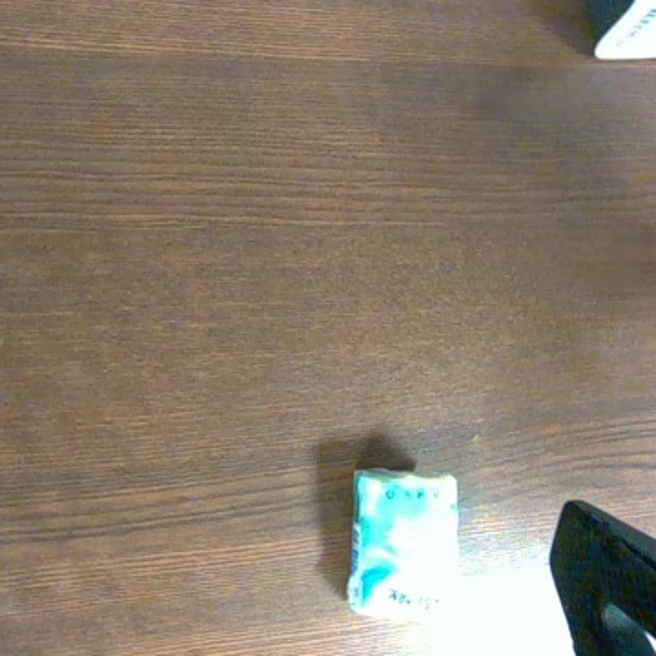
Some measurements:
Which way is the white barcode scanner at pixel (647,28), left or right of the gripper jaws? right
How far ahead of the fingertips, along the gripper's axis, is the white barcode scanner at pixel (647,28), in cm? 34.7 cm
